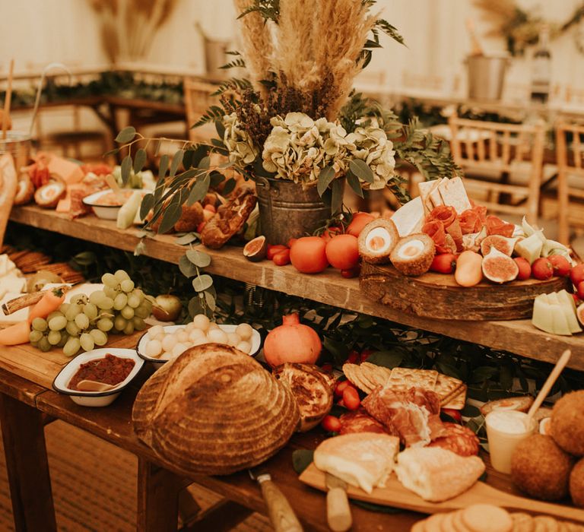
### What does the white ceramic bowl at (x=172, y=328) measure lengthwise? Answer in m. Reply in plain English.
Around 0.19 meters long.

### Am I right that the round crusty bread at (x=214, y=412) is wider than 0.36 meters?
no

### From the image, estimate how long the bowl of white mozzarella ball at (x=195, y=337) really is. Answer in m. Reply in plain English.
0.19 meters end to end.

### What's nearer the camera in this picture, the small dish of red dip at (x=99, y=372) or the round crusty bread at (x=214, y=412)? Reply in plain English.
The nearer one is the round crusty bread.

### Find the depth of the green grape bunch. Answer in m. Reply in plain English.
The camera is 1.61 meters from the green grape bunch.

